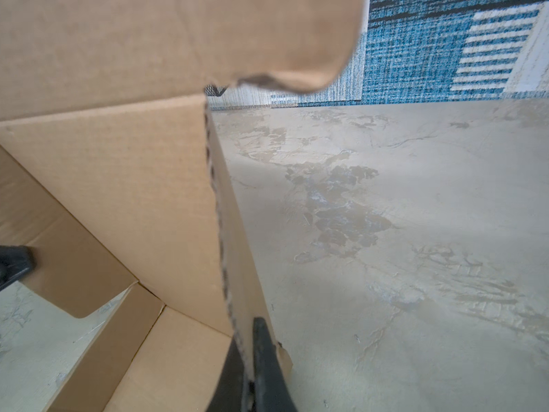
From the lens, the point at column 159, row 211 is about 95mm away.
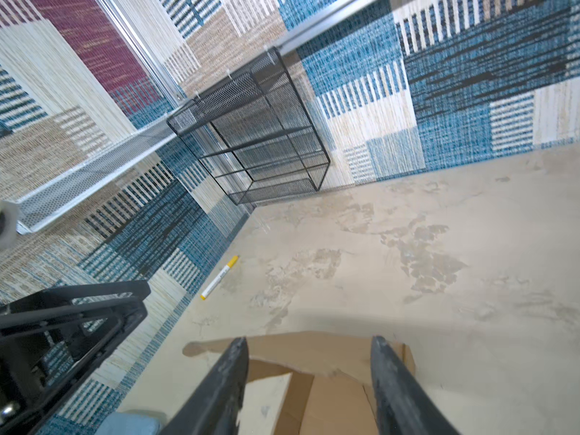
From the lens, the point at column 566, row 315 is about 275mm away.
